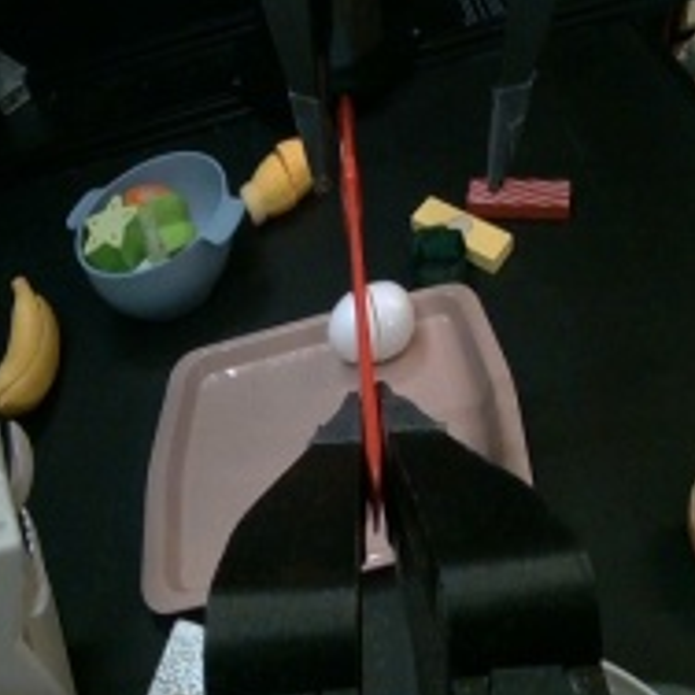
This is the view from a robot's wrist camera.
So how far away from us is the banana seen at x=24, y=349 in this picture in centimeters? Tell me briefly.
43.6 cm.
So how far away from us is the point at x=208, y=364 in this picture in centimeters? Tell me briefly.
42.2 cm.
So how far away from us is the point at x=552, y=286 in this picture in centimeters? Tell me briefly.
41.4 cm.
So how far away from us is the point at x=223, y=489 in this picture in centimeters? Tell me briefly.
36.7 cm.
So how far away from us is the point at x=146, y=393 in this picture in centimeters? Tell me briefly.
43.2 cm.
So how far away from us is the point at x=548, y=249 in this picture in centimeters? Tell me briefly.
43.5 cm.
